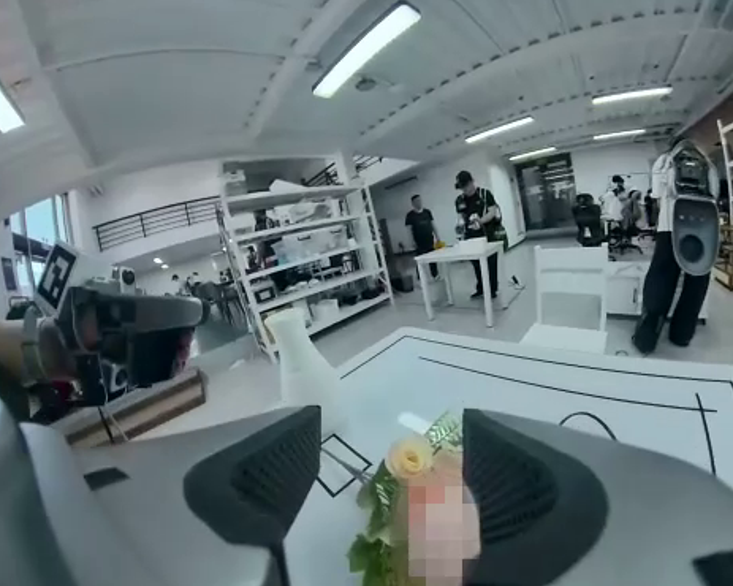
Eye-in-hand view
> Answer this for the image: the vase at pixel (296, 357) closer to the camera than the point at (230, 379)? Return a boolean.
True
